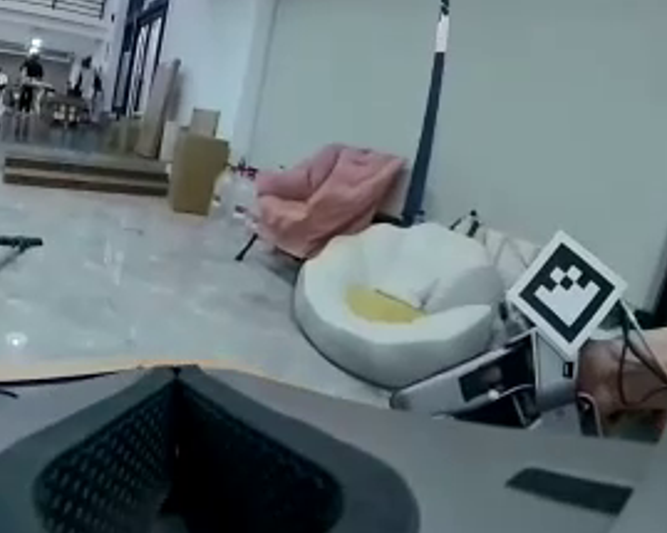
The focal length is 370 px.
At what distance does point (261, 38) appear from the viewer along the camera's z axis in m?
3.084

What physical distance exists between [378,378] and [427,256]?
0.668m

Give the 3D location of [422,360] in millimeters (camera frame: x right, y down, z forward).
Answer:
(333, 344, 1490)

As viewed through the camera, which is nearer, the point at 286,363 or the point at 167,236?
the point at 286,363

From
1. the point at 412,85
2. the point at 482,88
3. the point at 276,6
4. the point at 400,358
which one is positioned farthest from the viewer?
the point at 276,6

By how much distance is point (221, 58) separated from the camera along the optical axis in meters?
3.350

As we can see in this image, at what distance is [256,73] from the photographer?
10.486ft

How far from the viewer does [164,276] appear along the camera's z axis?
185.2 centimetres

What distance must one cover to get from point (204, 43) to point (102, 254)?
3.002m

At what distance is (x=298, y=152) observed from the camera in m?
3.045

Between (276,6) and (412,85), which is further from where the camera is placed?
(276,6)

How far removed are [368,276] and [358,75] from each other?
152.2 centimetres

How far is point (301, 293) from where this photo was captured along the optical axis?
70.90 inches

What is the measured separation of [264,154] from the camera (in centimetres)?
331.7

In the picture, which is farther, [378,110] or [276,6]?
[276,6]

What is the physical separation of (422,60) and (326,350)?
1826 millimetres

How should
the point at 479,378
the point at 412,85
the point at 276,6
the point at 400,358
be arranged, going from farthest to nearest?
the point at 276,6
the point at 412,85
the point at 400,358
the point at 479,378

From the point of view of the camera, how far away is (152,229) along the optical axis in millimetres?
2462

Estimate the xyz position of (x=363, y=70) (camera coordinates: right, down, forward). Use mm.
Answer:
(289, -1359, 2564)

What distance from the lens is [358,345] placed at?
154.4cm

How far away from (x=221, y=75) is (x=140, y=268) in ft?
8.188

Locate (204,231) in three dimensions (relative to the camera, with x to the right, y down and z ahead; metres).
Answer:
(-0.978, -0.253, 2.812)

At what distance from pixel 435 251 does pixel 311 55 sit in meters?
1.967
